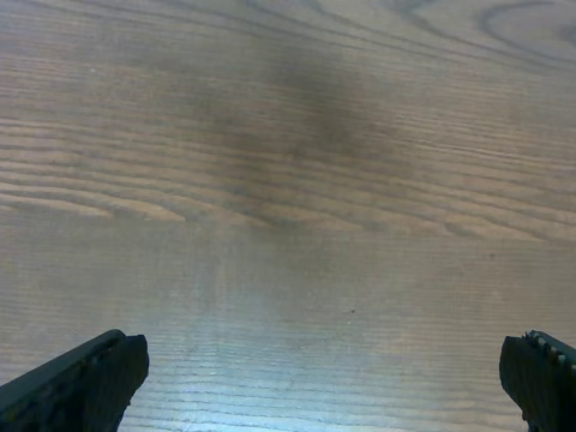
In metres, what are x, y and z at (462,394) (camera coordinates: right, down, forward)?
(0.155, 0.159, 0.331)

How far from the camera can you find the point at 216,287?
0.34 m

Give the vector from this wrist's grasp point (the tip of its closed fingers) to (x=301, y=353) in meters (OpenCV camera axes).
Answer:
(0.004, 0.083, 0.237)

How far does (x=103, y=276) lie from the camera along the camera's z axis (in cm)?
33.7

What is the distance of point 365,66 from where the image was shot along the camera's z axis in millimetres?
394

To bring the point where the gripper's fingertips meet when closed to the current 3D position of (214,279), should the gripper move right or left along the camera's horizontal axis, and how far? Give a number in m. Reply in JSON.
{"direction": "left", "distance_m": 0.071}

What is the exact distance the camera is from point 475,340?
34.1cm

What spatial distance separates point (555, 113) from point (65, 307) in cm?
50.9

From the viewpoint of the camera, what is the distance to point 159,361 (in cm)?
32.5

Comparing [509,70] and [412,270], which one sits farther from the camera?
[509,70]

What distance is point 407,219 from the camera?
0.36m

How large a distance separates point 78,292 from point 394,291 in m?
0.27

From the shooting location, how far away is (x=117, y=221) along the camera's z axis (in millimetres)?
347

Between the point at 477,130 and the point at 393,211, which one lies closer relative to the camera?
the point at 393,211

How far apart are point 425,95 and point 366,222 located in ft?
0.50

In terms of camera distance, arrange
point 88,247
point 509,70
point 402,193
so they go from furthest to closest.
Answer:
point 509,70
point 402,193
point 88,247

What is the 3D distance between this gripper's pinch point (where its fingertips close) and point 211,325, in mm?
255

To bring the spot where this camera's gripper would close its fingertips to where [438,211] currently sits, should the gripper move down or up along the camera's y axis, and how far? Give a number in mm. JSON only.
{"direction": "up", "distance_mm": 38}

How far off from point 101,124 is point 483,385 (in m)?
0.41

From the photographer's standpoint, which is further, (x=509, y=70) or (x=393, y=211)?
(x=509, y=70)

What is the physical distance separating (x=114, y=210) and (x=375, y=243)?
0.23 metres

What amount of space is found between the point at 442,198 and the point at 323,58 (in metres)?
0.18

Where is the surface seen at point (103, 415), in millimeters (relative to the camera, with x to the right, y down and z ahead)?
(-39, 42, 86)

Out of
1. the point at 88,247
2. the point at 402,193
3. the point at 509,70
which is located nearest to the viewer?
the point at 88,247

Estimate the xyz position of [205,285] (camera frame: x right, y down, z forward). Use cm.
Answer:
(-6.9, 5.9, 34.0)

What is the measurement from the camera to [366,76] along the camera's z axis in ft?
1.28

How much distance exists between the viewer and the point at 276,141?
37.1 cm
